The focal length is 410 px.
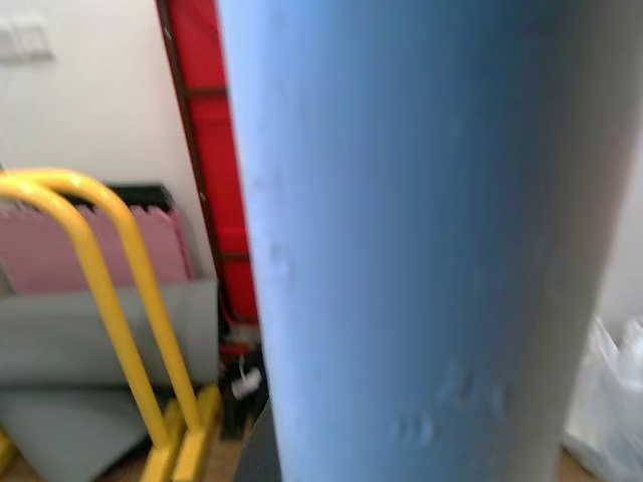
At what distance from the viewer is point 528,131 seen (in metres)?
0.034

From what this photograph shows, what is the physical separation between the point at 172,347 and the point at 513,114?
0.868 meters

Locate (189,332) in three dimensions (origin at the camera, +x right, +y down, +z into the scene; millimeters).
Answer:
(-277, 211, 855)

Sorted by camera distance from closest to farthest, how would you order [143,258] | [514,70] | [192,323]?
1. [514,70]
2. [143,258]
3. [192,323]

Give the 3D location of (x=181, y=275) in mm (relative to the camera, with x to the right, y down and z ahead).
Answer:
(-339, 103, 987)

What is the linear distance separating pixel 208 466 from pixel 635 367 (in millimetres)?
894

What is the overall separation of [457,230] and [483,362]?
0.016 m

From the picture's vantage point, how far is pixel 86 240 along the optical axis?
67.0 centimetres

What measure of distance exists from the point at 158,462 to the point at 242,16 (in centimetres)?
101.5

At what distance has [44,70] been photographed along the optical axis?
2.875 feet

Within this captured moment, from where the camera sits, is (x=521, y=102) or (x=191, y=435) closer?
(x=521, y=102)

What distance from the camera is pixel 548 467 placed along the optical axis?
0.208ft

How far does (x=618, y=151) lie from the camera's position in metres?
0.057

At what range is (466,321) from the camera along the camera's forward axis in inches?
1.59

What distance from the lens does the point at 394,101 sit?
1.33 inches

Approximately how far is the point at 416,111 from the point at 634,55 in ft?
0.095

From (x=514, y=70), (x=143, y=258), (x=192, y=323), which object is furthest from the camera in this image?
(x=192, y=323)

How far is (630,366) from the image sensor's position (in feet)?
2.567

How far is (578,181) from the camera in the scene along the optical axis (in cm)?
3.9

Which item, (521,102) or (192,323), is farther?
(192,323)

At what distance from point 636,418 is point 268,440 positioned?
3.198ft

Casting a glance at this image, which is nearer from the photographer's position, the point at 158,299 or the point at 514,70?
the point at 514,70

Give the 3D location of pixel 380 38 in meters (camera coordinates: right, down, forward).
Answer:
(0.005, -0.016, 0.032)
